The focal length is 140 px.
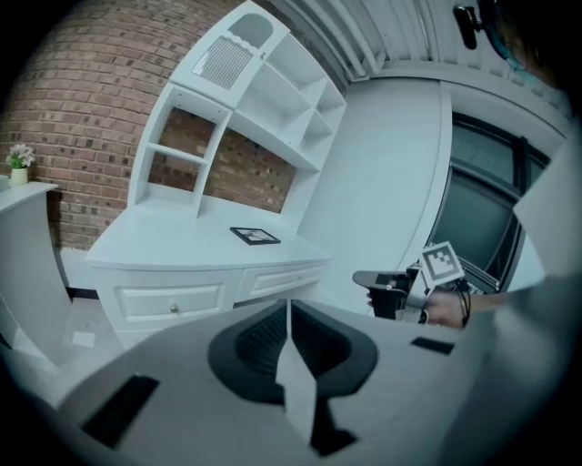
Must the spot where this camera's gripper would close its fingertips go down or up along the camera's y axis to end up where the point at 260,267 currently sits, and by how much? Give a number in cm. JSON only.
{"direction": "down", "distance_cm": 5.4}

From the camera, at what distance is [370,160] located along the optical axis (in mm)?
965

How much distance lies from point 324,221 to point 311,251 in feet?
1.74

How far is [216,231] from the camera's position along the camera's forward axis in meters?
0.51

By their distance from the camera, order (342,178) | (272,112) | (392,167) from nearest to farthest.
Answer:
1. (272,112)
2. (392,167)
3. (342,178)

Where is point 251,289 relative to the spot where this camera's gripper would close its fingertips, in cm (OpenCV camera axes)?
(-14.2, 14.1, 33.6)

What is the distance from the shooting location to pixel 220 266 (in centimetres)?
32.8

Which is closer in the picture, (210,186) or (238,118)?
(238,118)

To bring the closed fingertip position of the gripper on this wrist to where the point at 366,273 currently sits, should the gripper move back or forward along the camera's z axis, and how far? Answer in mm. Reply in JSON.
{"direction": "forward", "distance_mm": 122}

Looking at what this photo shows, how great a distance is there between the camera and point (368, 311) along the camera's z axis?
0.92 meters

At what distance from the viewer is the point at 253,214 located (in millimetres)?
998

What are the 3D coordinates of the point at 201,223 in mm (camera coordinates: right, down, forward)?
(-373, -43, 518)

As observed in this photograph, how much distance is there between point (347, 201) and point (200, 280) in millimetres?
1120

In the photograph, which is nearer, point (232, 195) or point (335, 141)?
point (232, 195)

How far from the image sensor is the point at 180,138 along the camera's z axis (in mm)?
550

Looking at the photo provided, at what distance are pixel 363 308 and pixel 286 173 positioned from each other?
1.31 metres

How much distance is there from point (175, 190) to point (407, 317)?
0.99 meters

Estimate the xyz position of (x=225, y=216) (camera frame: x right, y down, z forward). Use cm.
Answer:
(-37.8, -10.4, 76.1)

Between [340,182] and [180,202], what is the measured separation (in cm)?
118.5

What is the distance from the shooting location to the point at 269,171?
1037 mm

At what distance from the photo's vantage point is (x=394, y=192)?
860 millimetres

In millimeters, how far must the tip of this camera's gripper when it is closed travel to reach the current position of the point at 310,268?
585

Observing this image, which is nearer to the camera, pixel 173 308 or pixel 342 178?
pixel 173 308

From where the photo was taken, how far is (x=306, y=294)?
950 millimetres

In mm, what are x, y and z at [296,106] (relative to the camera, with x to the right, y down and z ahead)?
(38, -827, 697)

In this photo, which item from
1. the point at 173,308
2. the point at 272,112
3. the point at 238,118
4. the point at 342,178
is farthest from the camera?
the point at 342,178

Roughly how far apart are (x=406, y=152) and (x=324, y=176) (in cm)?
74.2
